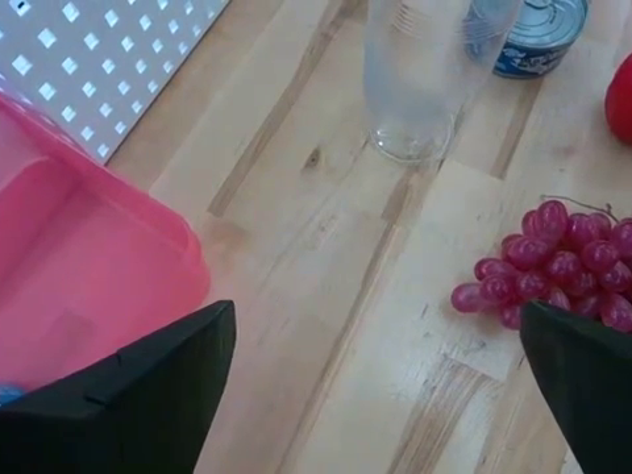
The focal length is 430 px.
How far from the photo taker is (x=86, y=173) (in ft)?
0.93

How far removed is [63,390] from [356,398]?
0.676ft

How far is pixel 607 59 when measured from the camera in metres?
0.32

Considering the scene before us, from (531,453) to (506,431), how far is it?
1.7 centimetres

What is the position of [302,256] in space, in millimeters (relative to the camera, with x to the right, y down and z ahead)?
(-9, 13, 280)

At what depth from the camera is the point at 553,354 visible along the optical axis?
90 mm

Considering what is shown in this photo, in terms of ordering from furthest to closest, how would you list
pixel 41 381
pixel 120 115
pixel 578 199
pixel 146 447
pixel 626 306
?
pixel 120 115 → pixel 578 199 → pixel 41 381 → pixel 626 306 → pixel 146 447

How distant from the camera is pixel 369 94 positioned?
0.844 feet

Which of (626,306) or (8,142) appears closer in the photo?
(626,306)

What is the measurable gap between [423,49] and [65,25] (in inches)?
7.58

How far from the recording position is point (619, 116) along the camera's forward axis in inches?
10.92

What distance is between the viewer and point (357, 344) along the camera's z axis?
25.8 cm

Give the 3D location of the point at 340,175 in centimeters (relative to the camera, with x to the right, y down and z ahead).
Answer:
(1.7, -4.3, 29.9)

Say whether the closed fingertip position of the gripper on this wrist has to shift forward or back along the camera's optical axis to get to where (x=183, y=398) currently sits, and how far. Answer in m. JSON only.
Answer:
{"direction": "back", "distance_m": 0.028}

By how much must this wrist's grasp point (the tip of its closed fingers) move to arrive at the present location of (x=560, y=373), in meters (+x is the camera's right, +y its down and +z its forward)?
(0.036, 0.009, -0.021)

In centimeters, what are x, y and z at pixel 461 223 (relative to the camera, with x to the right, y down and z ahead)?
(9.8, -0.9, 28.1)

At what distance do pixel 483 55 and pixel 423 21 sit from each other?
0.04 metres

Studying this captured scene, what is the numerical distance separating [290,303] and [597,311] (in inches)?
7.05

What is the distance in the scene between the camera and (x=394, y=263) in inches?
10.79

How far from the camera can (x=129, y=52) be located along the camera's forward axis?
0.29 meters

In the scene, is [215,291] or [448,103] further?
[215,291]

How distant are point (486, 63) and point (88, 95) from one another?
0.774ft

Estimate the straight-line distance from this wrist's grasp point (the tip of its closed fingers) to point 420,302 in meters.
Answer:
0.17

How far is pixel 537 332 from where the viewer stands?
9.6 centimetres

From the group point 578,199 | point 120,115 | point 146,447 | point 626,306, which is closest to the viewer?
point 146,447

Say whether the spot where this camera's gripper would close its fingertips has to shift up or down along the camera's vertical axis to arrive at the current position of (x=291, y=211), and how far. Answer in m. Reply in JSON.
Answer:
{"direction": "up", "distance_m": 0.037}

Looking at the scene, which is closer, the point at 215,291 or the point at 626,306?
the point at 626,306
